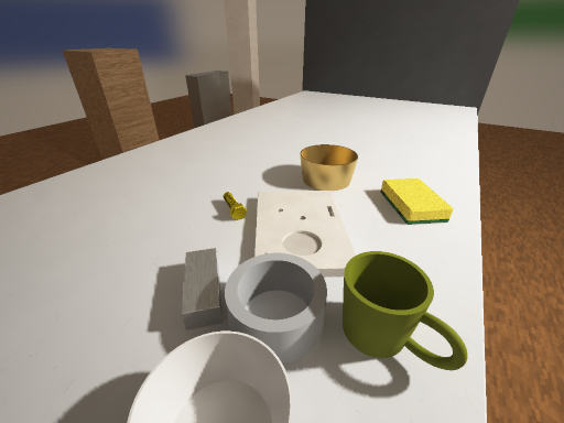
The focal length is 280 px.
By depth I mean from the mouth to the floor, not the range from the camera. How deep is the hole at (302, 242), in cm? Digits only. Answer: 0.5
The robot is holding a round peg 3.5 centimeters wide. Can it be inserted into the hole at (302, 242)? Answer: yes
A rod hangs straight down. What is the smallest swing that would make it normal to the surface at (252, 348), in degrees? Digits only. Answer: 81
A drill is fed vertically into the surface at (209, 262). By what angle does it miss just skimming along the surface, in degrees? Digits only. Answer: 90
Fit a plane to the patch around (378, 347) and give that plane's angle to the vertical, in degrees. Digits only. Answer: 6
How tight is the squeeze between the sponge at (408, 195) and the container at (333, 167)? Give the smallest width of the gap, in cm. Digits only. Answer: 5.7
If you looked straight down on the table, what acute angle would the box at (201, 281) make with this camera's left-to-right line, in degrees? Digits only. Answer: 76
